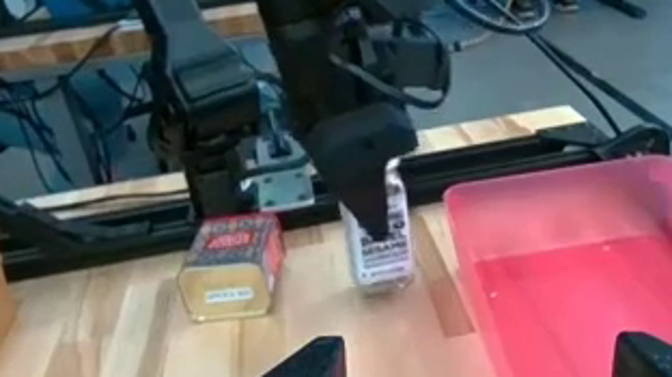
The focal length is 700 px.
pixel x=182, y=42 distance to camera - 0.60 m.
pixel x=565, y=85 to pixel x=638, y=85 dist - 0.33 m.
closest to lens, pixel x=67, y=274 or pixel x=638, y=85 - Pixel x=67, y=274.
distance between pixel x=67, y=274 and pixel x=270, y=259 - 0.22 m.
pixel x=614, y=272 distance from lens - 0.54 m.
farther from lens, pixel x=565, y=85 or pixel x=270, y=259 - Pixel x=565, y=85.
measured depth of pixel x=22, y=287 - 0.66 m.
